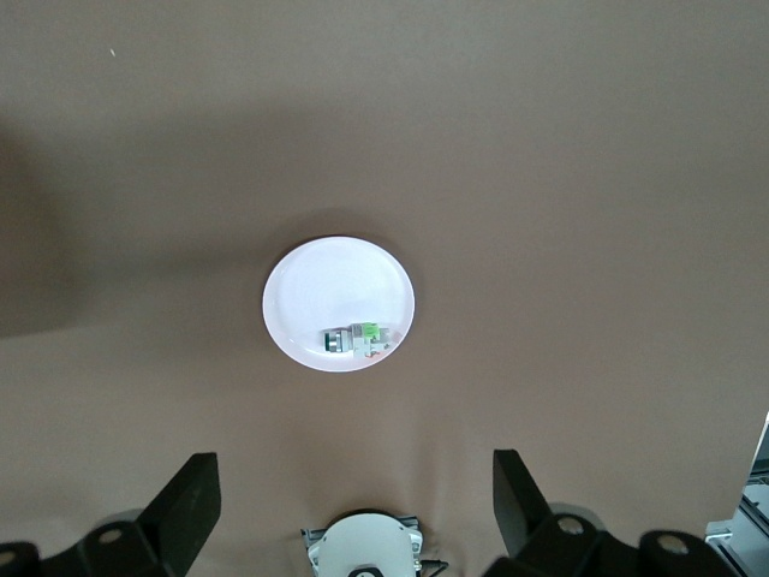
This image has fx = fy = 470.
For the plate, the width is 18 cm.
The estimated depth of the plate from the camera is 57 cm.
